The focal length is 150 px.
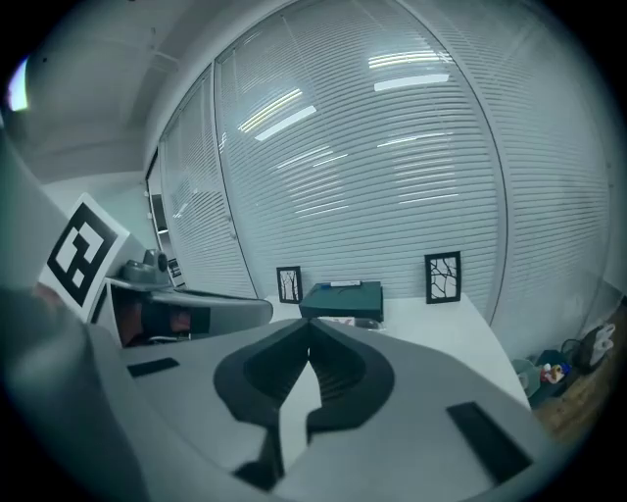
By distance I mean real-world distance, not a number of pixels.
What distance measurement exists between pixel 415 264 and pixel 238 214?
0.778m

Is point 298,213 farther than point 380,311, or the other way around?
point 298,213

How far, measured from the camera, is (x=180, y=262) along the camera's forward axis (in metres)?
1.185

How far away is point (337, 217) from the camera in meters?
0.496

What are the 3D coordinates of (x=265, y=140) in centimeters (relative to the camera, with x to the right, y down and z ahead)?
(-19.1, -44.7, 52.2)

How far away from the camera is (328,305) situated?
41.0cm

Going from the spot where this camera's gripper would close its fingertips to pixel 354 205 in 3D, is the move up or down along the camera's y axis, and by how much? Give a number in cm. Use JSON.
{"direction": "up", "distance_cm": 19.5}

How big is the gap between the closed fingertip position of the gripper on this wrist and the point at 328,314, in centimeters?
33.1

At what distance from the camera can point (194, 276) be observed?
1098 millimetres

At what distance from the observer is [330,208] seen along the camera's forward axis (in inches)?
19.60

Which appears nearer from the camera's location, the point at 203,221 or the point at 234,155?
the point at 234,155

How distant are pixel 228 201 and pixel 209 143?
0.416 metres

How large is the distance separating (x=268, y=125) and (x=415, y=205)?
0.626 m

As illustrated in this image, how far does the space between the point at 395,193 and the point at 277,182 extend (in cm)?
42.7

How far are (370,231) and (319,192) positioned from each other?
218 mm

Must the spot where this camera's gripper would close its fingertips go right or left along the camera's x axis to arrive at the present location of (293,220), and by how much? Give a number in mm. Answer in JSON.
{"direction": "left", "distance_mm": 66}

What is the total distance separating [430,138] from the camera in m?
0.312

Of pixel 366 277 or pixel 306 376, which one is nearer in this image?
pixel 306 376

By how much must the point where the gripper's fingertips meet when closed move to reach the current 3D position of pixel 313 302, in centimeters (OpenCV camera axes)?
(0.9, 11.3, 33.8)

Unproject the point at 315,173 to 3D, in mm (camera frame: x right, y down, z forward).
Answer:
(12, -263, 484)

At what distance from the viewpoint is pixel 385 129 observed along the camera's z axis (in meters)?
0.358

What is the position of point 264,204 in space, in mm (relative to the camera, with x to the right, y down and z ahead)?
(-206, -190, 606)

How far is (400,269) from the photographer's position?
447 millimetres

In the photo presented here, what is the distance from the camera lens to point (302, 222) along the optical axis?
555 millimetres

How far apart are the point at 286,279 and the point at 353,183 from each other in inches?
17.23

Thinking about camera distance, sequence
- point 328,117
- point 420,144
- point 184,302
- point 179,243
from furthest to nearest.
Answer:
point 179,243, point 328,117, point 420,144, point 184,302

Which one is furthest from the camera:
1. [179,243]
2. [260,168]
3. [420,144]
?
[179,243]
